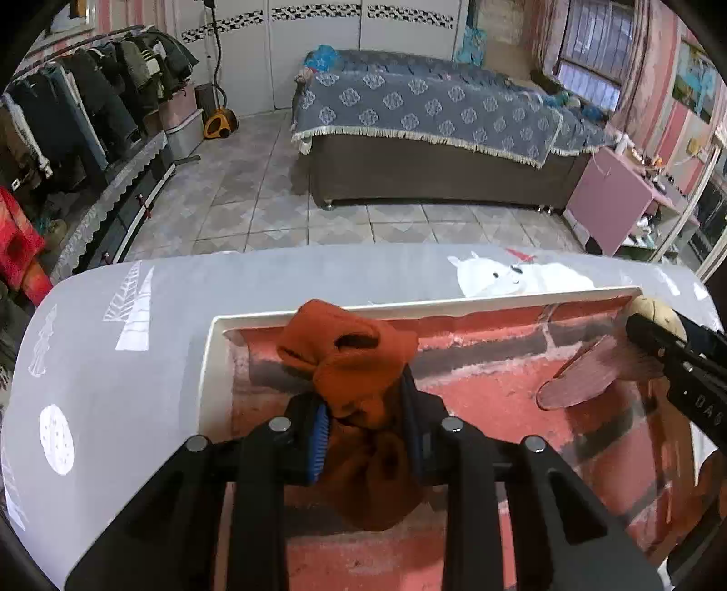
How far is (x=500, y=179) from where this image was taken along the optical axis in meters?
1.321

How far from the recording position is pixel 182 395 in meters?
0.133

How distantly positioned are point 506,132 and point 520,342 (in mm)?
1389

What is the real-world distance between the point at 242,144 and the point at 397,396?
2583 mm

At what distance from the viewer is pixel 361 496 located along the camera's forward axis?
0.291 feet

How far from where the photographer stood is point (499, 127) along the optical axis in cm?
106.2

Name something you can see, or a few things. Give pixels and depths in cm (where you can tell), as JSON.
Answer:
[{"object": "floor", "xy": [254, 182], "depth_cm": 162.0}, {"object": "rack", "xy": [82, 99]}, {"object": "white closet doors", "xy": [314, 30]}, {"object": "window", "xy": [591, 68]}, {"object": "pink desk", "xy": [609, 200]}, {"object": "bed", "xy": [423, 113], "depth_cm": 101.1}]

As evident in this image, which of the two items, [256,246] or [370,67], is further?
[370,67]

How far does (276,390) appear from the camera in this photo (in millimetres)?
144

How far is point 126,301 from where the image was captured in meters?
0.167

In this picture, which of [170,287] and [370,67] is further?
[370,67]

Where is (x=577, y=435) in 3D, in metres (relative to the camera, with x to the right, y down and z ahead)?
(0.139, 0.090, 0.126)

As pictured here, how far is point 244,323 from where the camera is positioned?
0.137 meters

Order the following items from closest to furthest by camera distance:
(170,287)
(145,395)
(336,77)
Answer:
(145,395), (170,287), (336,77)

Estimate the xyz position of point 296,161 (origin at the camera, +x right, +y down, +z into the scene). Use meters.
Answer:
(-0.487, -0.976, 1.783)

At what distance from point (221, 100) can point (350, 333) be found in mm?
3234

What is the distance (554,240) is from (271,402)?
6.055 feet

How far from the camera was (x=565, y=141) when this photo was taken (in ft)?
3.558
